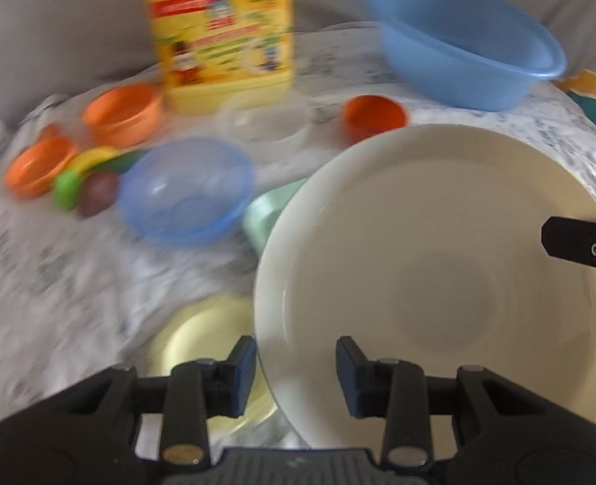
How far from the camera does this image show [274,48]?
0.373 m

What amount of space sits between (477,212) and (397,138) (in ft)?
0.185

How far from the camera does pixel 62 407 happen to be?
0.226 ft

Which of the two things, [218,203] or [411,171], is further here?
[218,203]

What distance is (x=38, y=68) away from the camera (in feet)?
1.470

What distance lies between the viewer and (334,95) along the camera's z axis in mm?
427

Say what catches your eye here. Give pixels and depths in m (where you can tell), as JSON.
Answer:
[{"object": "pale yellow plate", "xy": [203, 344], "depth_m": 0.249}, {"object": "large cream plate", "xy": [445, 271], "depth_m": 0.179}, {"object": "clear dish", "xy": [270, 120]}, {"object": "orange cup", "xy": [372, 118], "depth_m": 0.377}, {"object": "yellow detergent jug", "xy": [219, 19], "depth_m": 0.332}, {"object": "mint green dish", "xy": [264, 215]}]

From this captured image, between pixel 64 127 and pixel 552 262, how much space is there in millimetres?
527

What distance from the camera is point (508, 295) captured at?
0.553 feet

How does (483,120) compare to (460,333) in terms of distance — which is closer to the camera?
(460,333)

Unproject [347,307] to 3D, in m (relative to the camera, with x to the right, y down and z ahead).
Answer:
(0.023, 0.030, 0.173)

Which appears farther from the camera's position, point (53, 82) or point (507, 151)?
point (53, 82)

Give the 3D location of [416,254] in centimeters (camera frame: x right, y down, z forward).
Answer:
(5.9, 0.6, 18.3)

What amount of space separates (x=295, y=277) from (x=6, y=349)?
10.32 inches

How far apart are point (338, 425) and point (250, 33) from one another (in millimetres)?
364

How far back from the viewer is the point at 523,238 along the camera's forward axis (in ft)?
0.567

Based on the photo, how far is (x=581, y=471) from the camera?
0.147ft

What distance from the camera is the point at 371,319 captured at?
0.171 m
